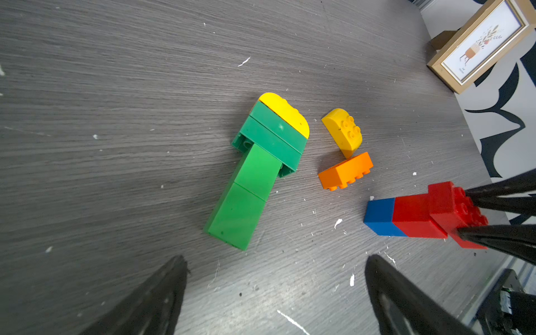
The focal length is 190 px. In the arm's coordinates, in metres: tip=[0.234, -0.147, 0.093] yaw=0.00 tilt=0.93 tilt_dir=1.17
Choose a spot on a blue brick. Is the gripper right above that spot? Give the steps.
Blue brick: pixel (380, 208)
Going straight down, the gripper lands at: (230, 255)
Gap right in the picture ≈ 0.180 m
Gap up in the picture ≈ 0.044 m
Picture right, in the arm's axes = (cos(yaw), sin(yaw)) = (cos(0.00), sin(0.00)) = (1.000, 0.000)
Picture up, in the arm's axes = (-sin(yaw), cos(yaw)) = (0.000, 1.000)
Move = gap right × picture right + gap up × picture up = 0.180 × (1.000, 0.000) + 0.044 × (0.000, 1.000) = (0.180, 0.044) m
Goal = tip + move = (0.234, -0.147) + (0.180, 0.044) = (0.414, -0.103) m
Length of the move = √(0.180² + 0.044²) = 0.185 m
Lined up (within 0.02 m)? 0.185 ≥ 0.02, so no
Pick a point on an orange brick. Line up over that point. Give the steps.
Orange brick: pixel (341, 175)
Going straight down, the gripper lands at: (230, 255)
Gap right in the picture ≈ 0.106 m
Gap up in the picture ≈ 0.072 m
Picture right, in the arm's axes = (cos(yaw), sin(yaw)) = (cos(0.00), sin(0.00)) = (1.000, 0.000)
Picture up, in the arm's axes = (-sin(yaw), cos(yaw)) = (0.000, 1.000)
Move = gap right × picture right + gap up × picture up = 0.106 × (1.000, 0.000) + 0.072 × (0.000, 1.000) = (0.106, 0.072) m
Goal = tip + move = (0.234, -0.147) + (0.106, 0.072) = (0.340, -0.075) m
Length of the move = √(0.106² + 0.072²) = 0.128 m
Lined up to begin with (within 0.02 m)? 0.128 ≥ 0.02, so no
